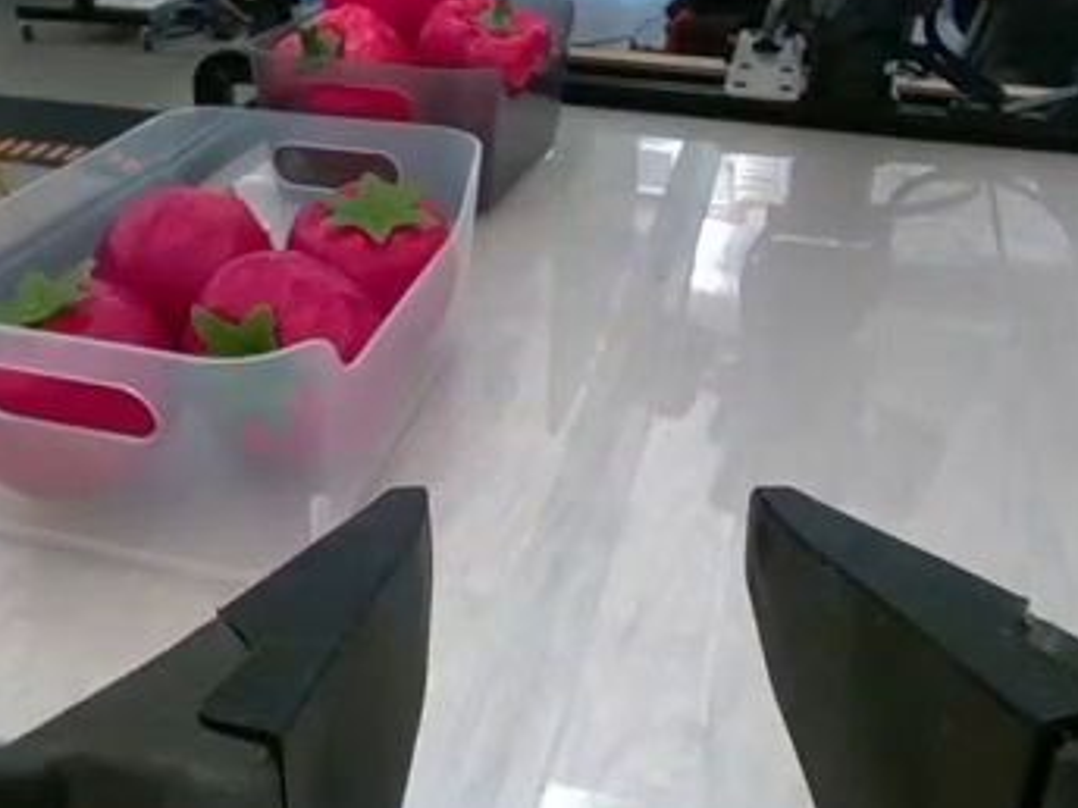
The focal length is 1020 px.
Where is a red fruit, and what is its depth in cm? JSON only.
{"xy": [365, 233], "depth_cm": 36.4}
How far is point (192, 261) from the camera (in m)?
0.349
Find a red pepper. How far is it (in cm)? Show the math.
Position in the image: (490, 36)
Edges: (429, 17), (547, 59)
Apparent size = sqrt((547 - 429)^2 + (59 - 17)^2) = 125 px
Physical size: about 7.0 cm
Distance = focal length * physical size / apparent size = 1020 * 7.0 / 125 = 57.1 cm
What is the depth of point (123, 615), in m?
0.294
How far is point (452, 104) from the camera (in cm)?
51.5
